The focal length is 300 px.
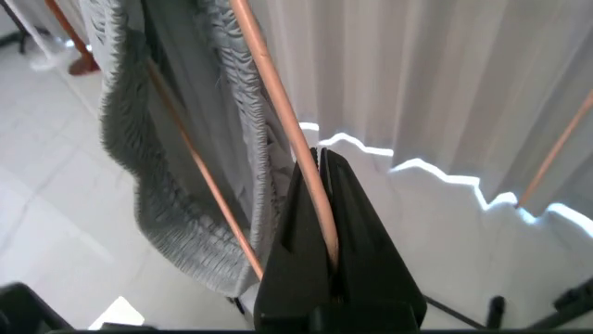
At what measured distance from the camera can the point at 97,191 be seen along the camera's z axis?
1587 millimetres

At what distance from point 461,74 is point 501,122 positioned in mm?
232

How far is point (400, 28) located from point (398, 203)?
0.708 metres

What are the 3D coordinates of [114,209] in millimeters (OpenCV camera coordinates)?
(-901, 215, 1498)

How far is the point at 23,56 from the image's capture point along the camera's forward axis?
2.738 metres

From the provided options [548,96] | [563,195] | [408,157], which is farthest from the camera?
[408,157]

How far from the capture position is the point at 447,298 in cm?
105.1

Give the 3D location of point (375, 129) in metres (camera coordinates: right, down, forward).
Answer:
(0.398, -0.180, 1.450)

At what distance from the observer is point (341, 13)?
1.148 m

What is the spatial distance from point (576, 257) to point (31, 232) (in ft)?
7.811

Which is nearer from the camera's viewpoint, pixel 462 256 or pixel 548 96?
pixel 548 96

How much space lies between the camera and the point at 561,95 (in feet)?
2.903

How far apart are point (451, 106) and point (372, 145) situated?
447mm

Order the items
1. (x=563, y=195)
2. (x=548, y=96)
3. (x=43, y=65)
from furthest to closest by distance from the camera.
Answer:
(x=43, y=65), (x=563, y=195), (x=548, y=96)

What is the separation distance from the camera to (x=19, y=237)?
4.833 ft

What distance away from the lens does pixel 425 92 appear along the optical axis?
1161 mm

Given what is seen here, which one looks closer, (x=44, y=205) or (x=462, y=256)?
(x=462, y=256)

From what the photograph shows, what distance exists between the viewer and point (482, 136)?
3.773 ft

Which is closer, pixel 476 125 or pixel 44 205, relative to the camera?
pixel 476 125

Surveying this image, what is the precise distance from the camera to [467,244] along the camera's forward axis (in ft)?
3.807

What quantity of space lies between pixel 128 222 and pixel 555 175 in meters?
1.787

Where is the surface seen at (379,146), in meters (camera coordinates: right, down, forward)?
(0.430, -0.102, 1.500)

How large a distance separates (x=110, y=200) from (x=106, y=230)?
0.174 metres
